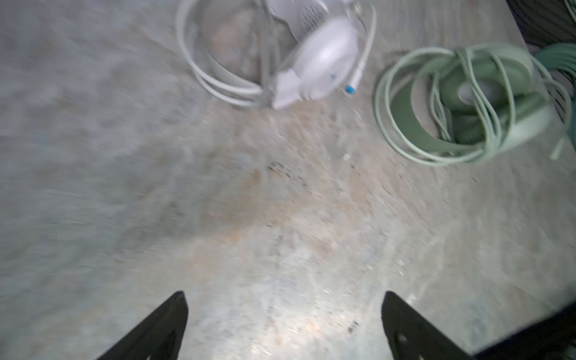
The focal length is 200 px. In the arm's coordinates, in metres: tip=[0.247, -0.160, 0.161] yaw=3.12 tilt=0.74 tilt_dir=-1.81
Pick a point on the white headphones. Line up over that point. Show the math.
White headphones: at (319, 64)
Going straight down, the gripper lands at: (256, 265)
Offset right in the picture ≈ 0.059 m
Offset up in the picture ≈ 0.206 m
Picture right, in the arm's axes = (cos(yaw), sin(yaw)) = (cos(3.12), sin(3.12)) = (-1.000, 0.022)
Picture up, in the arm's axes = (-sin(yaw), cos(yaw)) = (-0.022, -1.000)
Move = offset right × picture right + offset up × picture up = 0.059 × (-1.000, 0.022) + 0.206 × (-0.022, -1.000) = (-0.064, -0.205) m
New position = tip + move = (0.247, -0.160) + (-0.064, -0.205) = (0.183, -0.365) m
Distance to move = √((-0.064)² + (-0.205)²) = 0.215 m
Lined up to begin with (within 0.02 m)? 0.215 ≥ 0.02, so no
